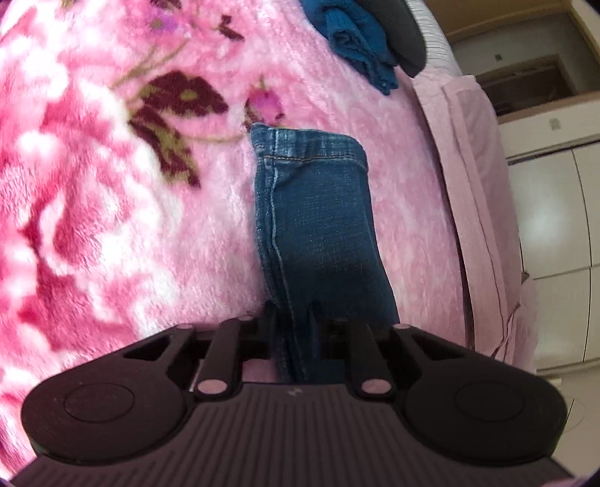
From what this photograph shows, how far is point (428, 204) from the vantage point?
411 millimetres

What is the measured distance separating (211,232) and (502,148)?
679mm

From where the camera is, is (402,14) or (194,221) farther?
(402,14)

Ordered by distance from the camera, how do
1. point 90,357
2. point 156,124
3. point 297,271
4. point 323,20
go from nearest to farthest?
1. point 90,357
2. point 156,124
3. point 297,271
4. point 323,20

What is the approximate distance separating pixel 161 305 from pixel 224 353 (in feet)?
0.131

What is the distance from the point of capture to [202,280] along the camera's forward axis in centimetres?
11.5

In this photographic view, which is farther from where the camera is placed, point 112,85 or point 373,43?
point 373,43

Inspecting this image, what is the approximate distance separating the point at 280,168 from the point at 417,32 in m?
0.351

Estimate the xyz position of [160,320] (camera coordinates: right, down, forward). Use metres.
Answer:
(-0.053, 0.031, 0.097)

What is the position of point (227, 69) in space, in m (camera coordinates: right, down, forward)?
(-0.041, -0.103, 0.143)

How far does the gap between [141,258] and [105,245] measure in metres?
0.016

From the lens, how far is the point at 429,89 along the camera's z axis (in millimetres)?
457

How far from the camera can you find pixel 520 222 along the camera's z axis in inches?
60.92

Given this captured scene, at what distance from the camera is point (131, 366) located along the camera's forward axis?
61mm

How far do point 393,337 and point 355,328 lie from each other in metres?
0.014

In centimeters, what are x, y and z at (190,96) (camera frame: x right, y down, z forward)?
(-5.3, -7.3, 12.2)

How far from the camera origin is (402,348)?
0.255 feet

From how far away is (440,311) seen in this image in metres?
0.377

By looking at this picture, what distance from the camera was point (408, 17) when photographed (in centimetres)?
26.8

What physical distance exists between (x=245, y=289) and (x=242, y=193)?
0.157 ft

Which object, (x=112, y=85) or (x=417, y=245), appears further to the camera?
(x=417, y=245)

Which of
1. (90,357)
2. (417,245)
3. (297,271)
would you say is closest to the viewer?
(90,357)

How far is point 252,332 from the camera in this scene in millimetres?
96
